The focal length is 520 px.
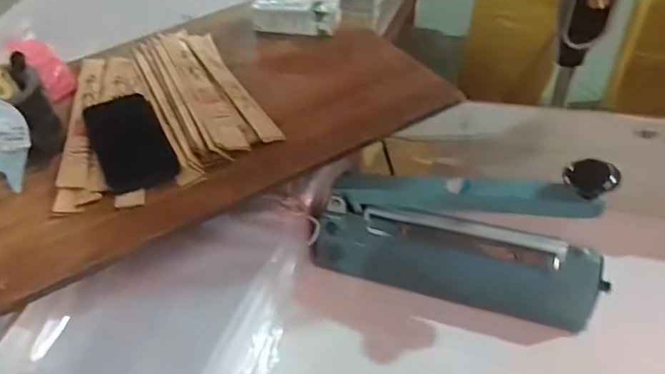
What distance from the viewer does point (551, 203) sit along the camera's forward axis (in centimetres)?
50.7

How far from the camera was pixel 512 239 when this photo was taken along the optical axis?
56.9 cm

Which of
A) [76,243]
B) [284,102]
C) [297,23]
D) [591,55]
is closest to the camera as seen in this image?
[76,243]

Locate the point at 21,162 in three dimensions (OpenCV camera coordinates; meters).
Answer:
(-0.329, -0.025, 0.530)

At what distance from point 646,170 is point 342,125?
1.185 ft

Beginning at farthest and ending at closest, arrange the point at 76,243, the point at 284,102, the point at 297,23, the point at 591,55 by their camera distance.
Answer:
the point at 591,55, the point at 297,23, the point at 284,102, the point at 76,243

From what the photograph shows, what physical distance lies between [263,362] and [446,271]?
237 mm

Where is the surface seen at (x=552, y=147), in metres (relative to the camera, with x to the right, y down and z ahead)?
(0.265, -0.048, 0.641)

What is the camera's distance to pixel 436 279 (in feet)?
2.04

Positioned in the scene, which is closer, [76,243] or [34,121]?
[76,243]

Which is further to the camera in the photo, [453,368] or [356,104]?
[356,104]

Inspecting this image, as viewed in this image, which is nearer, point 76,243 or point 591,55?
point 76,243

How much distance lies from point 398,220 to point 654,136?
1.006 ft

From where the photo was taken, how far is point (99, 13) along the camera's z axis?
5.395 feet

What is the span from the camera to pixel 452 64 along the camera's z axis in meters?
2.08

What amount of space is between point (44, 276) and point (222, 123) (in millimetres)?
246

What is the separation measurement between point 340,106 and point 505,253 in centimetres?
25.8

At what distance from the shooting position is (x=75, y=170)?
56.8 centimetres

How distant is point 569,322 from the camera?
0.57m

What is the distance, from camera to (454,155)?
71.5 centimetres

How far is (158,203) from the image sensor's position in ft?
1.78

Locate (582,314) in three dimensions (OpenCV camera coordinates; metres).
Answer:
(0.264, 0.134, 0.563)

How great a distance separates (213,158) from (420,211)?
0.790 ft
